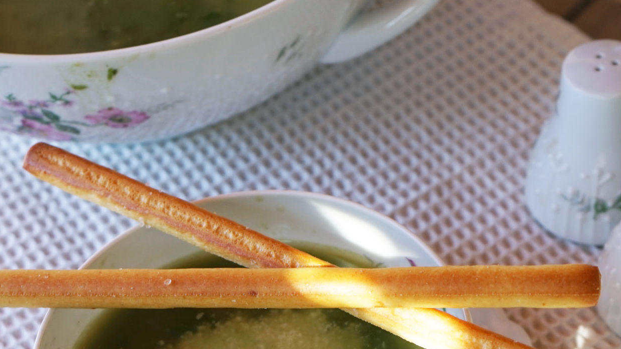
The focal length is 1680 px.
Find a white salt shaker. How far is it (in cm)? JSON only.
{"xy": [592, 143], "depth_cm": 57.0}
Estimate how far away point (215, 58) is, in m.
0.554
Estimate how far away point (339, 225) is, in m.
0.544
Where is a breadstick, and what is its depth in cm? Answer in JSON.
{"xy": [271, 288], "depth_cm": 48.7}
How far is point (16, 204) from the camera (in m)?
0.639
